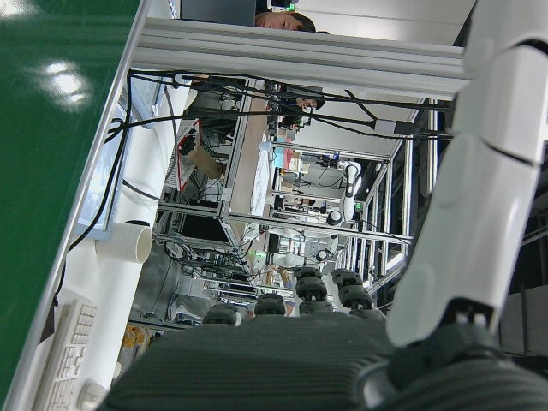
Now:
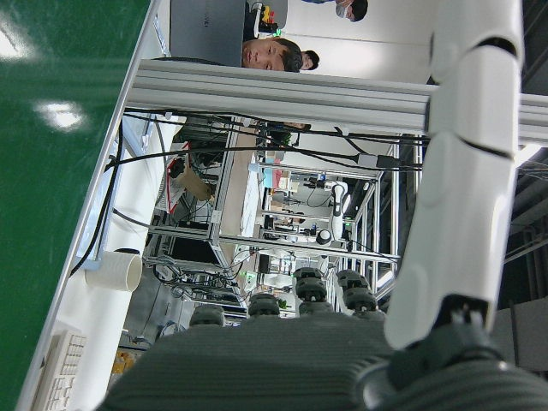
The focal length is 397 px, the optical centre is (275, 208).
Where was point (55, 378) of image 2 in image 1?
[65, 346]
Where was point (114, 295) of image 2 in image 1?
[124, 267]
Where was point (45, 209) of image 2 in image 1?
[48, 157]
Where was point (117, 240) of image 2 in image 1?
[127, 212]
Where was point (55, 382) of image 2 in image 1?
[65, 350]
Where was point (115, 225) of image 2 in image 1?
[124, 197]
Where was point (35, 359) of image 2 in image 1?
[39, 312]
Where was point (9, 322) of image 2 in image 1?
[11, 271]
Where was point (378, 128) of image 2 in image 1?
[396, 93]
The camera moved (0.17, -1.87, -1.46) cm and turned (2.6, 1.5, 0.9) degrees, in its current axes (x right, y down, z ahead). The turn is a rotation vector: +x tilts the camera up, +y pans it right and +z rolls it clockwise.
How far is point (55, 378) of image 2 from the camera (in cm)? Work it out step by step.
Same point in image 1: (65, 346)
Lens distortion: small
With the camera's turn undone = (65, 346) rotated by (-2.6, -1.5, -0.9) degrees = (50, 372)
Shift in y = 372 - 378 = -6 px, too small to triangulate
Depth ≈ 74.2 cm
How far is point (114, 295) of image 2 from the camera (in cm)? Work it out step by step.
Same point in image 1: (124, 267)
Lens distortion: small
With the camera's turn undone = (124, 267) rotated by (-2.6, -1.5, -0.9) degrees = (112, 289)
Shift in y = 289 - 295 = -6 px, too small to triangulate
Depth ≈ 101.0 cm
